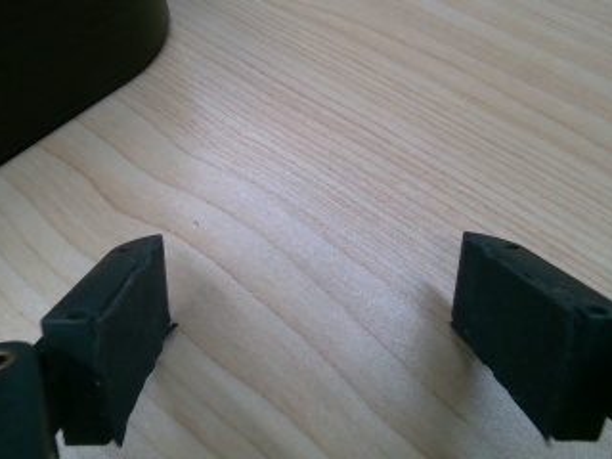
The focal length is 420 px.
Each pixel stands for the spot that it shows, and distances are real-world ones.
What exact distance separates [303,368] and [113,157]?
85 millimetres

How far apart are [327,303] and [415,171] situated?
5.1 cm

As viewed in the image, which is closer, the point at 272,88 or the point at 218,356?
the point at 218,356

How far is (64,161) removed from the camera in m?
0.123

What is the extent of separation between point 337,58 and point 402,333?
10.2 cm

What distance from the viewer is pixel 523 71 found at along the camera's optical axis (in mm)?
155

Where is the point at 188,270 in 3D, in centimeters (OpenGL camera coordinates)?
(-3.1, -1.1, -10.8)

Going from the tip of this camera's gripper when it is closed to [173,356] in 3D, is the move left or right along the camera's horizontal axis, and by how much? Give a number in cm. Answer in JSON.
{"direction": "left", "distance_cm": 3.2}

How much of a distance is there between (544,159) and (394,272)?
2.54 inches

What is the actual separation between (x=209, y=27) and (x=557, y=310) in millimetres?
152

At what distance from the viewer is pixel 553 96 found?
14.9 cm

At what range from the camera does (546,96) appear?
148 mm

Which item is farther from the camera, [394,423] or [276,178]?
[276,178]

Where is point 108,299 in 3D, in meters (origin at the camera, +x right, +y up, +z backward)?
(-0.031, -0.011, -0.063)

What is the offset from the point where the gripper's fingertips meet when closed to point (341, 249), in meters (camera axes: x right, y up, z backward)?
(0.009, 0.001, -0.001)

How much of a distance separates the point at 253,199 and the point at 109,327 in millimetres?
66

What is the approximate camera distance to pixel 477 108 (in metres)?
0.144

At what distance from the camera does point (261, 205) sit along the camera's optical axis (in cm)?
11.9

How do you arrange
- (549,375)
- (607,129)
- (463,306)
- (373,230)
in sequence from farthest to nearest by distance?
(607,129) > (373,230) > (463,306) > (549,375)

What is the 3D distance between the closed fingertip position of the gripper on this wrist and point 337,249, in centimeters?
0.8

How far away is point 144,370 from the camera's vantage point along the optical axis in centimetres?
7.4

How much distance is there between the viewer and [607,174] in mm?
132

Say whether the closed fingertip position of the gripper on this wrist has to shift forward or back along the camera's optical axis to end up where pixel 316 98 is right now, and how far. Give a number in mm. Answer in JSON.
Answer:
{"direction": "forward", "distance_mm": 30}

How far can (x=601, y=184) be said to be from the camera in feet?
0.427

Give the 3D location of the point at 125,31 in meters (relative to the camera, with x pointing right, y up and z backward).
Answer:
(-0.058, 0.064, -0.129)

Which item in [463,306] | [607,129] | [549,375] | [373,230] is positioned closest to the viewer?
[549,375]

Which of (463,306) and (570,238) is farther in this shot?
(570,238)
